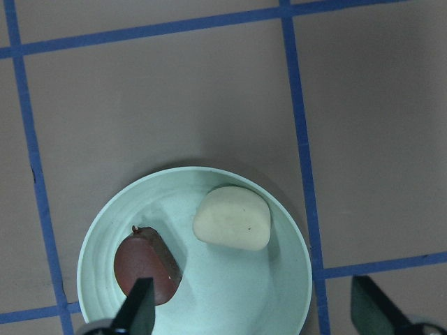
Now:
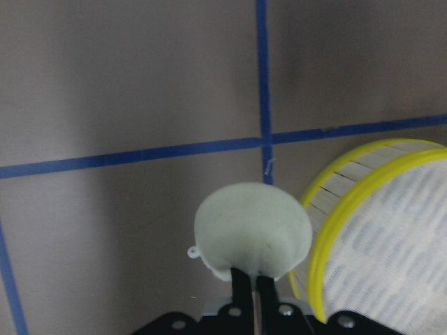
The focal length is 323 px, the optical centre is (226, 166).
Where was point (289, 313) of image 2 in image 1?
on the gripper
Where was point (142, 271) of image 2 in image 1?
out of view
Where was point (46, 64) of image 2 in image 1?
[382, 177]
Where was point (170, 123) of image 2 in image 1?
out of view
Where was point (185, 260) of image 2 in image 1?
out of view
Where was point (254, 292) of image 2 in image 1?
on the gripper
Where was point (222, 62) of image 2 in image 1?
out of view
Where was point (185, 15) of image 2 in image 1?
out of view
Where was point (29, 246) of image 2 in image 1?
out of view
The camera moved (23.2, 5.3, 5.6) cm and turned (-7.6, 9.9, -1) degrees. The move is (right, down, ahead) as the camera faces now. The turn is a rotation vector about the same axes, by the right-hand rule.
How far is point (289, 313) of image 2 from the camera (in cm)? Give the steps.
Match in image 1: it moves with the camera, so can't triangulate
Estimated depth ≈ 11.1 cm
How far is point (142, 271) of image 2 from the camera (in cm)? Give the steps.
Match in image 1: out of view, so can't triangulate
Estimated depth ≈ 30.4 cm
